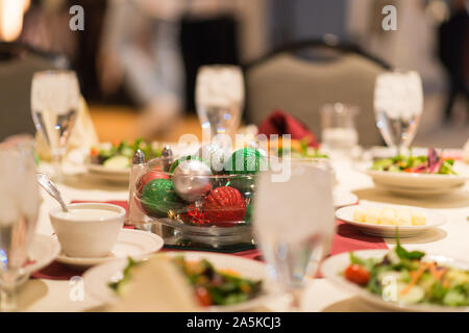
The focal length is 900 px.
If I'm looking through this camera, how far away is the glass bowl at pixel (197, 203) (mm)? 1284 millimetres
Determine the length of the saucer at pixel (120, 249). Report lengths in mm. 149 millimetres
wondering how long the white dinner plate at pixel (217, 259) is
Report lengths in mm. 224 millimetres
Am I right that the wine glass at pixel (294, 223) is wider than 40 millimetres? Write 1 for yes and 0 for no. 1
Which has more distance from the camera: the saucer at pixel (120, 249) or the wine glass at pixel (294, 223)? the saucer
